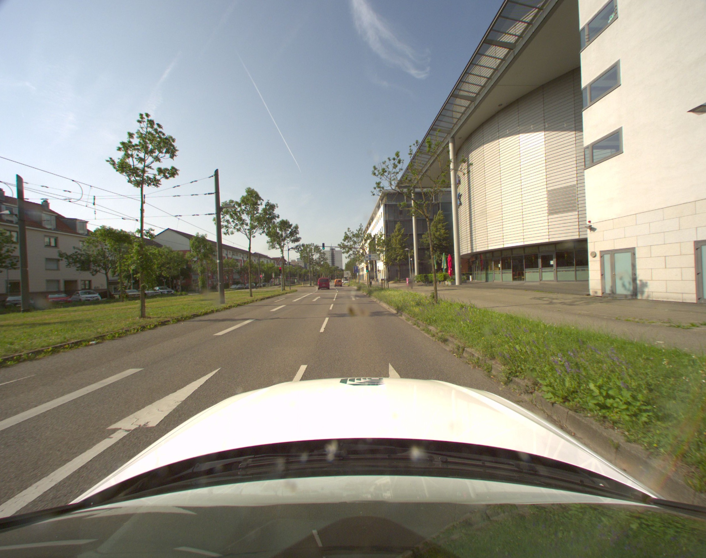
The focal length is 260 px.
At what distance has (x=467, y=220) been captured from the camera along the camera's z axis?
2989 centimetres

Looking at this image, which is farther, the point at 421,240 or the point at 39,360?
the point at 421,240

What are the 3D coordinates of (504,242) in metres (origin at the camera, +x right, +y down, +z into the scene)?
(13.57, -3.23, 24.50)

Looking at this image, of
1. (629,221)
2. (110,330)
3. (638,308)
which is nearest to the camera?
(110,330)

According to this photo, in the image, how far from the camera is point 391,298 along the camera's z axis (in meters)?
16.0

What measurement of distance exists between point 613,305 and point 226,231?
2472 cm

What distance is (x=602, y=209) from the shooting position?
12567mm

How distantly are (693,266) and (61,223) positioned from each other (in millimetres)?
64872

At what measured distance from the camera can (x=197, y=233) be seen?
35726 millimetres

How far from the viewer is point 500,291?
60.3 ft

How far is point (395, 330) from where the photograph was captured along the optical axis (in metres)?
7.96

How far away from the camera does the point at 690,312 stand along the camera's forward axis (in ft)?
25.3

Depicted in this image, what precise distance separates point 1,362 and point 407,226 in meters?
62.0

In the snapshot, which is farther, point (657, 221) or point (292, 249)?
point (292, 249)

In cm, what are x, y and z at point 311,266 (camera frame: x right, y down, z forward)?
(-1285, -307, 7252)

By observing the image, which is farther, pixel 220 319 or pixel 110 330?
pixel 220 319

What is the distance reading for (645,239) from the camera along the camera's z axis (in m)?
10.8

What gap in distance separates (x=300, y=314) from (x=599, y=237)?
14727 mm

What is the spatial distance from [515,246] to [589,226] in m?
11.1

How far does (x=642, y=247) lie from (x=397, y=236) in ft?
157

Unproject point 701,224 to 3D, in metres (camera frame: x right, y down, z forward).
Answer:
(11.87, -1.79, 9.12)

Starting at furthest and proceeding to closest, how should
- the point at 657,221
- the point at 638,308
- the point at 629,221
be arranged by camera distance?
the point at 629,221 > the point at 657,221 > the point at 638,308

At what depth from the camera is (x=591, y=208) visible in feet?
42.9
